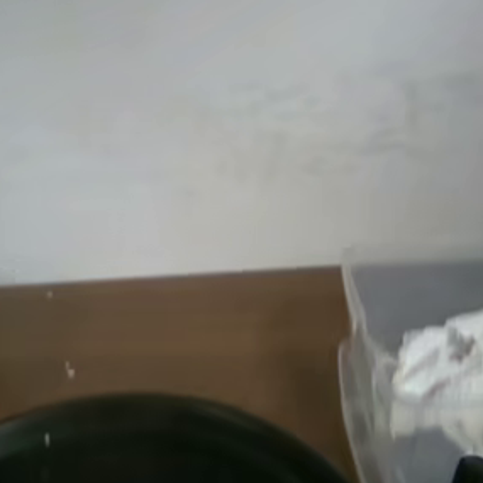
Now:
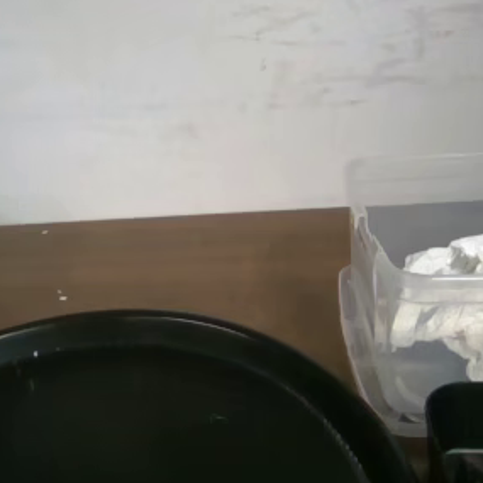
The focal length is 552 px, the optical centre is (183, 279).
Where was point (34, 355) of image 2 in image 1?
[46, 441]
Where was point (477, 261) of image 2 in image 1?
[471, 341]
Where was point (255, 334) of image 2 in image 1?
[259, 420]
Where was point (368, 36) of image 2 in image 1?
[361, 108]
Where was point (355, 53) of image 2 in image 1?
[349, 124]
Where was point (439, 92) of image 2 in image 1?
[432, 159]
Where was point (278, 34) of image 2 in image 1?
[274, 107]
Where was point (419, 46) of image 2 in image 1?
[411, 117]
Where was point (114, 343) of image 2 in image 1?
[123, 426]
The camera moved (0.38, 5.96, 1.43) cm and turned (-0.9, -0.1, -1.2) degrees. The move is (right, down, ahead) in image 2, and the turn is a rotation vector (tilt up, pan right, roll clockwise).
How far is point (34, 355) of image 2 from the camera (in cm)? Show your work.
Match in image 1: (46, 441)
Lens distortion: small
With the camera's turn undone = (46, 441) rotated by (0.9, 0.1, 1.2) degrees = (44, 429)
Shift in y = 429 - 355 = 74 px
Pixels from centre = 429 - 279 = 150 px
Depth = (focal length * move down - pixels from centre * move ahead) / shift = (552 * 5.96 - 150 * 1.43) / 74 = (3289.92 - 214.5) / 74 = 3075.42 / 74 = 41.6 cm
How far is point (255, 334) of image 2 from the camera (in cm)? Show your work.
Match in image 1: (259, 420)
Lens distortion: small
With the camera's turn undone = (259, 420) rotated by (0.9, 0.1, 1.2) degrees = (257, 412)
Shift in y = 412 - 334 = 78 px
Pixels from centre = 412 - 279 = 133 px
Depth = (focal length * move down - pixels from centre * move ahead) / shift = (552 * 5.96 - 133 * 1.43) / 78 = (3289.92 - 190.19) / 78 = 3099.73 / 78 = 39.7 cm
